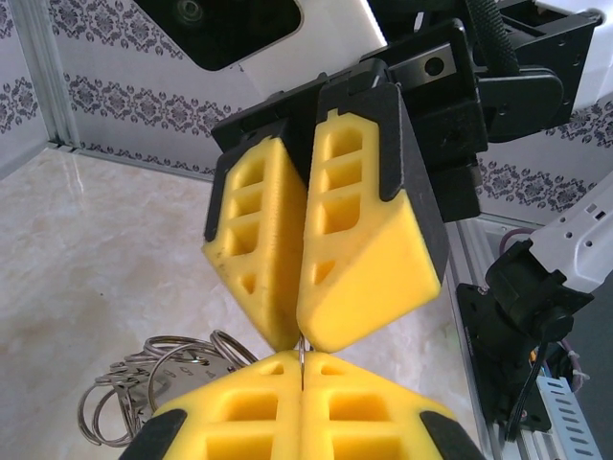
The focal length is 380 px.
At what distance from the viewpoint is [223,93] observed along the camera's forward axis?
0.65m

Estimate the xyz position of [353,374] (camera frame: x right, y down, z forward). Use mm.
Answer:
(11, 29, 78)

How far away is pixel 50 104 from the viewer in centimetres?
68.9

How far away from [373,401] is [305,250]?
1.46 inches

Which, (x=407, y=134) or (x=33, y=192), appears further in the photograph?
(x=33, y=192)

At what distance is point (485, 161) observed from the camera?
2.140ft

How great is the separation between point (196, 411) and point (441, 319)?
1.605ft

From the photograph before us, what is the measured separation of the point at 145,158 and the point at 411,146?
2.474ft

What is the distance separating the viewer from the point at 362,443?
59 mm

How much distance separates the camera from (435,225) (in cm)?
10.4

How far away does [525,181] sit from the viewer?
2.173ft

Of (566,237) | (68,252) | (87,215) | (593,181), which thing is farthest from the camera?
(593,181)

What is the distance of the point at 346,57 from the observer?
0.13 metres

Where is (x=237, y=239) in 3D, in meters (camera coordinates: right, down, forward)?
(-0.018, 0.002, 0.109)

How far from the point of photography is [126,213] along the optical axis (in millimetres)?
567

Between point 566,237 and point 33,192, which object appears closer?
point 566,237

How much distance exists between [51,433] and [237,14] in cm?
38.3

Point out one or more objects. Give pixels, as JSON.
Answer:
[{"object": "keyring", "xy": [169, 374]}]
